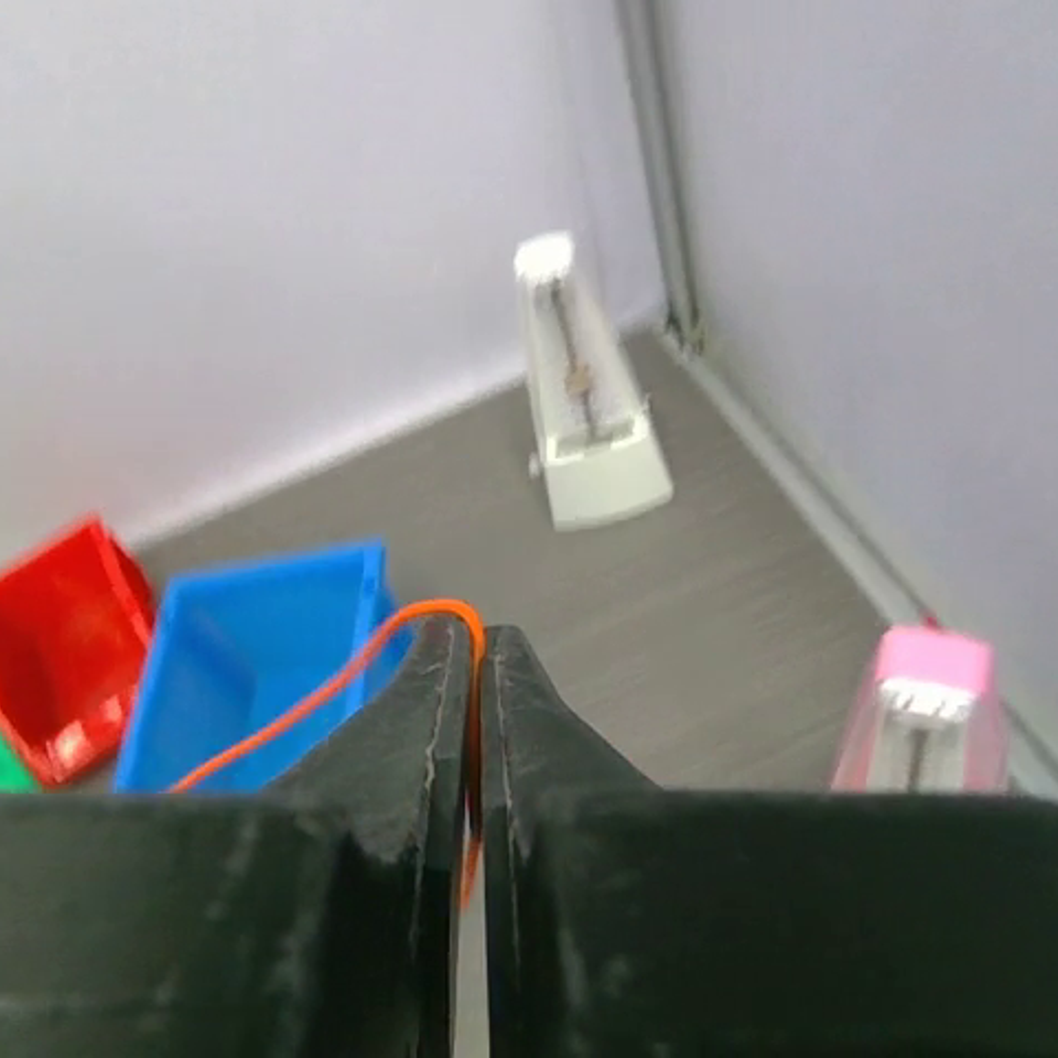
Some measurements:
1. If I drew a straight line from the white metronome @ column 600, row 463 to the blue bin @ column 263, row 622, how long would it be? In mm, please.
That's roughly 259 millimeters.
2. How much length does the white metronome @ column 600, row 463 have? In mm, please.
About 211 millimeters, I think.
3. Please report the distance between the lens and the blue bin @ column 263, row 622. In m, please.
Roughly 0.648 meters.
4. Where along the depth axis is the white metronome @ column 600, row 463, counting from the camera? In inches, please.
About 26.6 inches from the camera.
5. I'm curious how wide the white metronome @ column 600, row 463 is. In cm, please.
7.0 centimeters wide.
